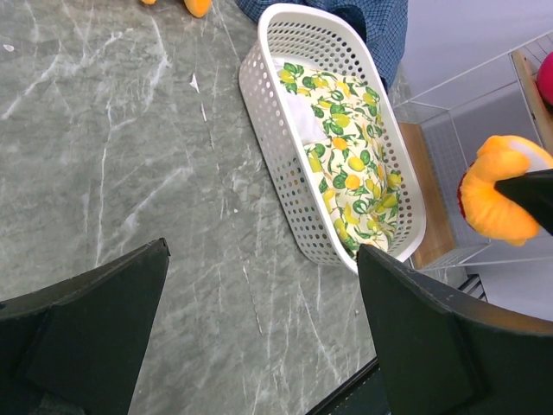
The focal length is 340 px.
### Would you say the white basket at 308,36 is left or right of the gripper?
Right

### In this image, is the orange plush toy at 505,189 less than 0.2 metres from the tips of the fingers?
No

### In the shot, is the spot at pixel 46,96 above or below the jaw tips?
Above

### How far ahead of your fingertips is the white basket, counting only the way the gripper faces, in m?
~0.418 metres

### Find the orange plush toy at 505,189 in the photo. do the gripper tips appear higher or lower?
Lower

